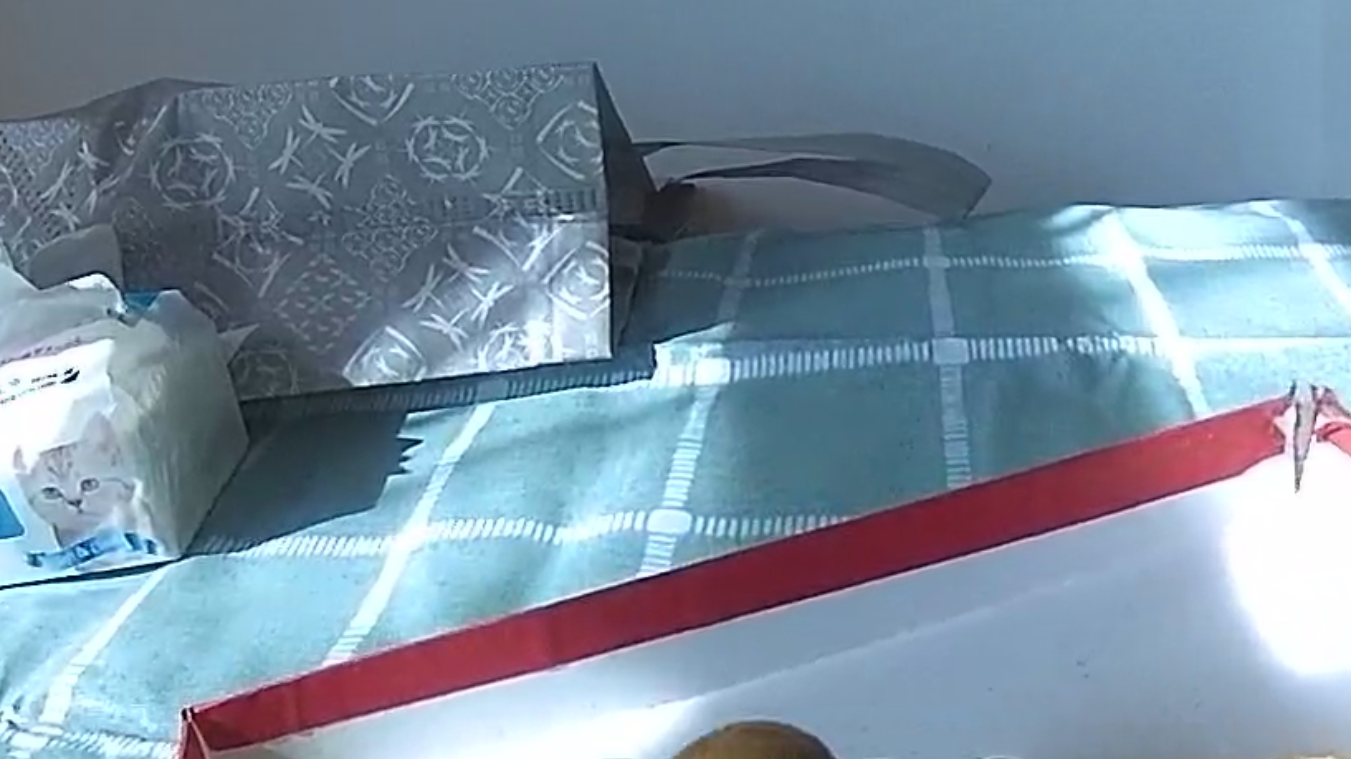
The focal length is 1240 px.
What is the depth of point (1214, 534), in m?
0.329
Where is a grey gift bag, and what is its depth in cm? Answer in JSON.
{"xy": [382, 227], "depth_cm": 47.5}
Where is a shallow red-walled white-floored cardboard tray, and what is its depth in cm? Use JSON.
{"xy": [1155, 614], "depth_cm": 30.8}
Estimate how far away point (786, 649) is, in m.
0.307
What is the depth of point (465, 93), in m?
0.445
